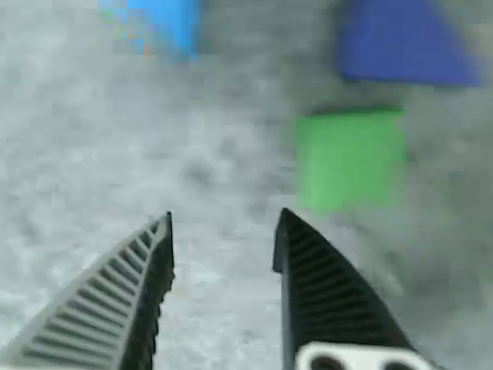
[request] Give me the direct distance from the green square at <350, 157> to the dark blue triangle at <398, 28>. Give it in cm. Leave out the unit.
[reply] 4.4
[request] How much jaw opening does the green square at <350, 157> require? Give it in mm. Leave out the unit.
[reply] 39
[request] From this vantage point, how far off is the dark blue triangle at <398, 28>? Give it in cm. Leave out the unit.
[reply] 13.7
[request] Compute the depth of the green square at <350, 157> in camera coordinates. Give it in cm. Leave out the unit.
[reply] 15.3
